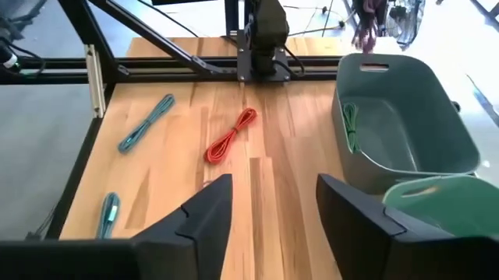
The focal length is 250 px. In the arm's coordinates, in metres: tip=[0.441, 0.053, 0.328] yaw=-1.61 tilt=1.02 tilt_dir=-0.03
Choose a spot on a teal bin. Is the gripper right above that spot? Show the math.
Teal bin: pixel (453, 201)
Going straight down, the gripper lands: below the picture
Gap right in the picture ≈ 0.303 m
Gap up in the picture ≈ 0.119 m
Picture right, in the arm's axes = (cos(yaw), sin(yaw)) = (cos(-1.61), sin(-1.61)) = (-0.039, -0.999)
Picture up, in the arm's axes = (-sin(yaw), cos(yaw)) = (0.999, -0.039)
Move = gap right × picture right + gap up × picture up = 0.303 × (-0.039, -0.999) + 0.119 × (0.999, -0.039) = (0.107, -0.307) m
Target = tip + move = (0.441, 0.053) + (0.107, -0.307) = (0.548, -0.254) m
Length of the move = √(0.107² + (-0.307)²) = 0.325 m
Lined up (within 0.02 m)? 0.325 ≥ 0.02, so no
